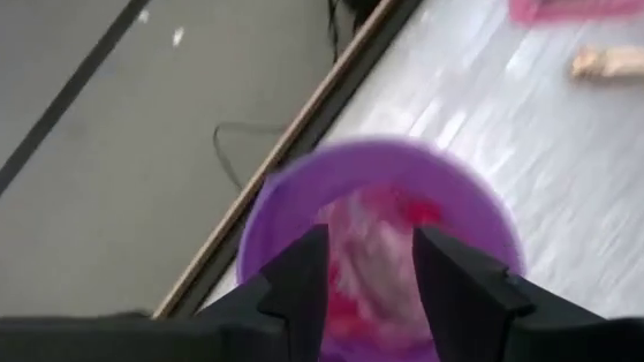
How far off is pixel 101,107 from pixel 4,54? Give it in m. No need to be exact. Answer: ~0.5 m.
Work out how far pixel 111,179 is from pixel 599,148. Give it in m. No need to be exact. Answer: ~1.4 m.
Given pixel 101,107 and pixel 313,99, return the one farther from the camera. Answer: Pixel 101,107.
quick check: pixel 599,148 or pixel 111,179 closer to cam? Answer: Pixel 599,148.
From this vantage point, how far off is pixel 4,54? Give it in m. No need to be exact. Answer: ~1.5 m.
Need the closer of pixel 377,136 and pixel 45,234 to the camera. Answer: Pixel 377,136.
